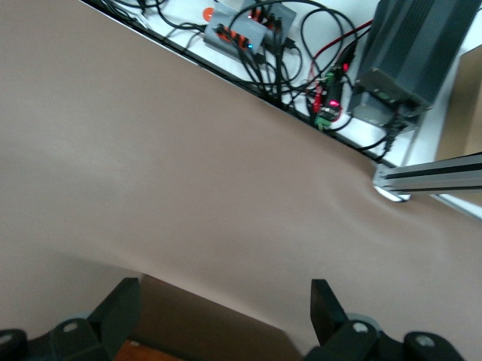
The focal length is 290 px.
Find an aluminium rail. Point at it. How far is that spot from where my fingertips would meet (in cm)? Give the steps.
Where the fingertips would meet: pixel (225, 293), depth ≈ 16.4 cm
Aluminium rail: pixel (437, 177), depth ≈ 40.0 cm
Ahead = object depth - fingertip depth = 40.0 - 16.4 = 23.6 cm
Right of the fingertips ≈ 27.8 cm
Down from the fingertips ≈ -7.1 cm
Total distance = √(ahead² + right² + down²) = √(23.6² + 27.8² + (-7.1)²) = 37.2 cm
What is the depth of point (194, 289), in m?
0.48
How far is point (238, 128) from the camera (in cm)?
51.2
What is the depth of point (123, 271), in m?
0.46
